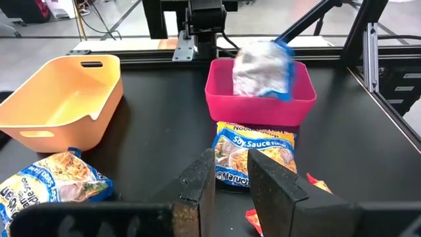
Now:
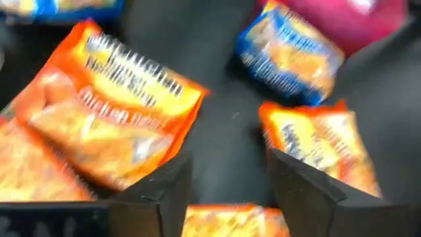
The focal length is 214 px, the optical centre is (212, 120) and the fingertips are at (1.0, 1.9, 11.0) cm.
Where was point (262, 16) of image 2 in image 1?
[218, 135]
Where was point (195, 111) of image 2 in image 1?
out of view
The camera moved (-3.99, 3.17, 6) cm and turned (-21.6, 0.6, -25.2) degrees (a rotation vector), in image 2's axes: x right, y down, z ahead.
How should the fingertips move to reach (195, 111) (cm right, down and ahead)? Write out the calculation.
Match in image 1: out of view, so can't triangulate
Depth by eye ≈ 19.0 cm
Right of the camera = (x − centre x) × depth ÷ focal length = (195 − 212) × 19.0 ÷ 214 = -1.5 cm
Down from the camera = (y − centre y) × depth ÷ focal length = (111 − 120) × 19.0 ÷ 214 = -0.8 cm
Offset = (right, down, depth) − fingertips = (-1.5, -0.8, 19.0) − (1.0, 1.9, 11.0) = (-2.5, -2.7, 8.0) cm
Between the fingers? no
